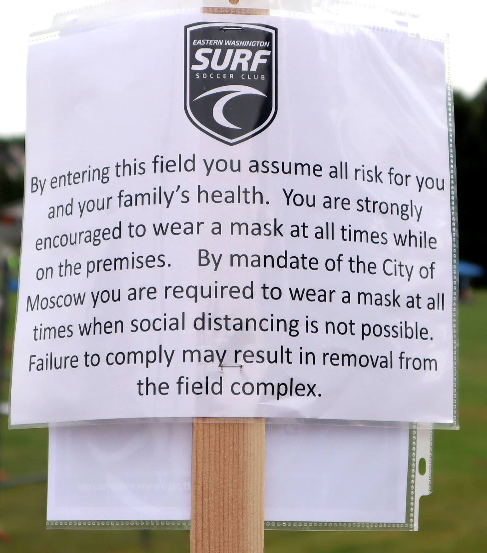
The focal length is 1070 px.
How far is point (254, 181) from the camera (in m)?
0.646
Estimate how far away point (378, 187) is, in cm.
66.8
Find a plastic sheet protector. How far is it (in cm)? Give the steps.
Position in the image: (293, 459)
Edges: (50, 476), (428, 479)
Span in the image = √((428 - 50)² + (479 - 476)²) = 378 px
Actual span ≈ 23.3 cm
Depth = focal length · actual span / span in the image = 1070 · 23.3 / 378 = 66.0 cm
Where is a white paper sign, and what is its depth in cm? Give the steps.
Position in the image: (236, 224)
Edges: (24, 238), (451, 208)
Span in the image = √((451 - 24)² + (238 - 208)²) = 428 px
Actual span ≈ 26.3 cm
Depth = focal length · actual span / span in the image = 1070 · 26.3 / 428 = 65.8 cm
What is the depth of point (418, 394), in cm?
66.2
